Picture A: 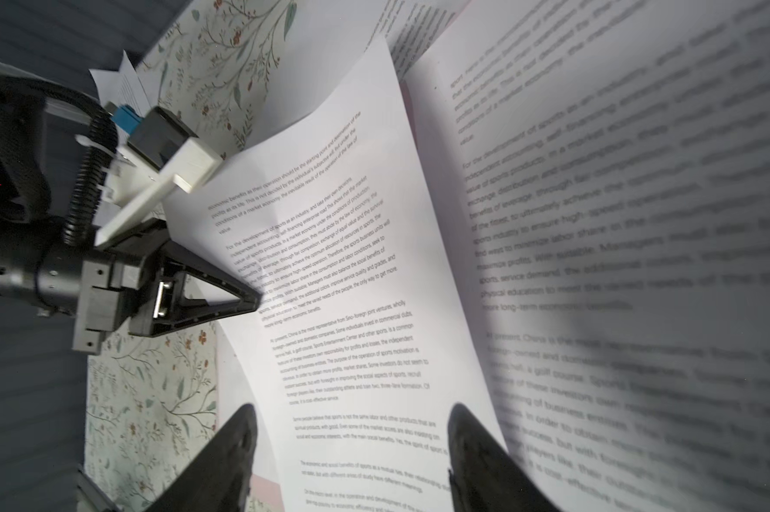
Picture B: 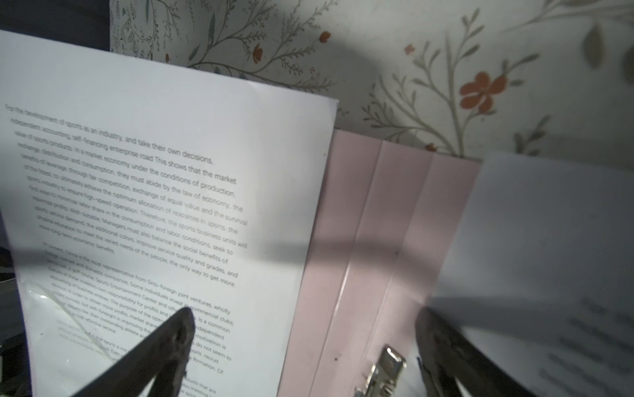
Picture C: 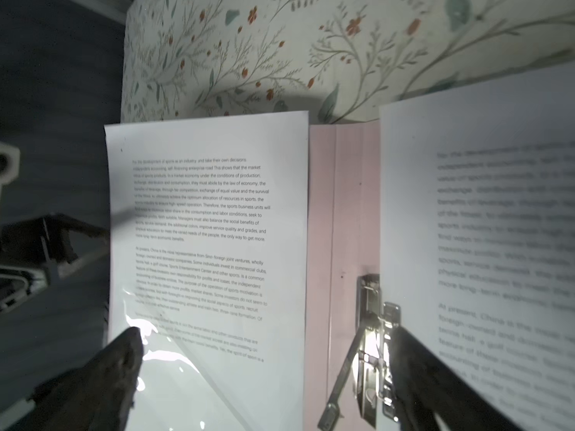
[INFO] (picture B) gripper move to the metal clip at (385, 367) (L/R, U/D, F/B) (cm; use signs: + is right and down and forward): 3.8, 2.9, -0.3
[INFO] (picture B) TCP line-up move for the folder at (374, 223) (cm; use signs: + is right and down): 3.2, -3.1
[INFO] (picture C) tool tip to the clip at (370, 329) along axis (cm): 6.0
